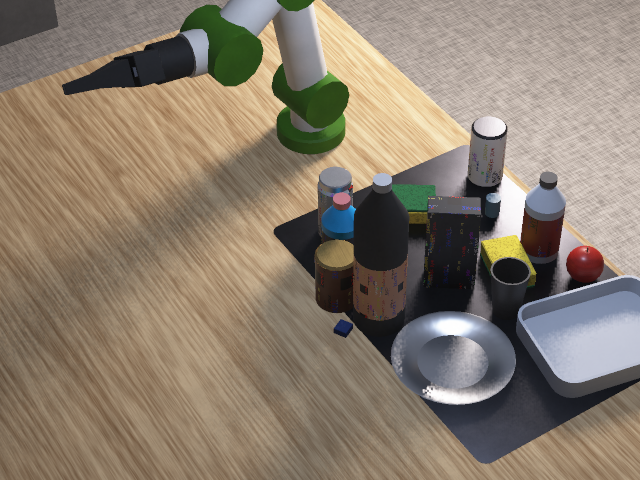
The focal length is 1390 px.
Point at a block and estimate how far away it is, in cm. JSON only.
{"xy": [343, 328], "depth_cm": 233.0}
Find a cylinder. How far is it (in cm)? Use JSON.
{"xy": [492, 205], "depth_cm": 251.9}
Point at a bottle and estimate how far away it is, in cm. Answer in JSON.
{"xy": [380, 260], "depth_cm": 220.8}
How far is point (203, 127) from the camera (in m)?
2.738
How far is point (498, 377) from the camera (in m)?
2.248
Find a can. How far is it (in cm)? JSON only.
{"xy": [334, 276], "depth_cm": 230.5}
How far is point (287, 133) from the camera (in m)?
2.666
